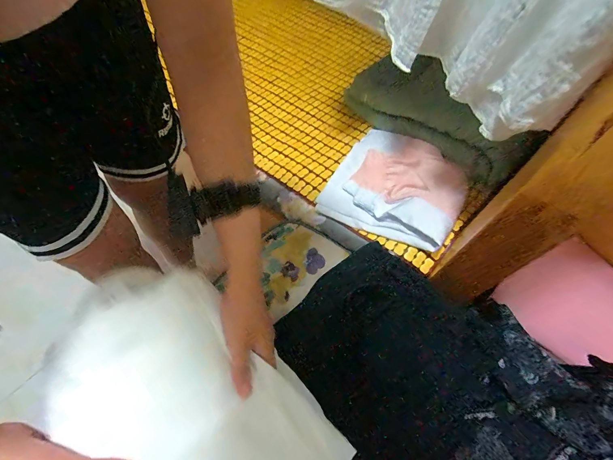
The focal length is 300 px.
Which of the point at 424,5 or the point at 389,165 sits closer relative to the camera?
the point at 424,5

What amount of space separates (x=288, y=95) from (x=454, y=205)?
1.751ft

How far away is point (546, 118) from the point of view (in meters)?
0.31

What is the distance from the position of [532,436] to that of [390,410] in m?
0.17

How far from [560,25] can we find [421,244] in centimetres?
33.3

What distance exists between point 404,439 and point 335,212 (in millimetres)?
388

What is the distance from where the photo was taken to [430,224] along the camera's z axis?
530mm

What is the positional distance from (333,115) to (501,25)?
47.7cm

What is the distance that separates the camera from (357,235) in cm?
58.3

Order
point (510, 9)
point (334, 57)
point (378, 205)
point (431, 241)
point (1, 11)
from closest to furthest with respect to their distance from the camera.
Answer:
point (1, 11)
point (510, 9)
point (431, 241)
point (378, 205)
point (334, 57)

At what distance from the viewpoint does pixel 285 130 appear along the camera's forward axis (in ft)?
2.51

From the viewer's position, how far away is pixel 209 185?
12.78 inches

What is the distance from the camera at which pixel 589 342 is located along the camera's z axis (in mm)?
672

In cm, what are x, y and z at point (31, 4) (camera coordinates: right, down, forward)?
(-24.3, -20.0, 26.6)

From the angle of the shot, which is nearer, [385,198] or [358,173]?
[385,198]

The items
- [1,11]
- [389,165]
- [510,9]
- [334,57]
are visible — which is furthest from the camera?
[334,57]

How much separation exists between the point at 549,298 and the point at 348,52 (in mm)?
898

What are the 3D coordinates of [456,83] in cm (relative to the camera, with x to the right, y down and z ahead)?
(21.1, -20.7, 42.4)

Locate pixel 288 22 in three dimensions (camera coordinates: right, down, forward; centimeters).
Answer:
(-6.4, -72.2, 104.7)

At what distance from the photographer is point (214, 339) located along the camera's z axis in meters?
0.33

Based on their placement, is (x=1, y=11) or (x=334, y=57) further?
(x=334, y=57)

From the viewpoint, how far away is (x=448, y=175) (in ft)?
2.13

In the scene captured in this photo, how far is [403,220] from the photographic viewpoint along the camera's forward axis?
54.6 centimetres
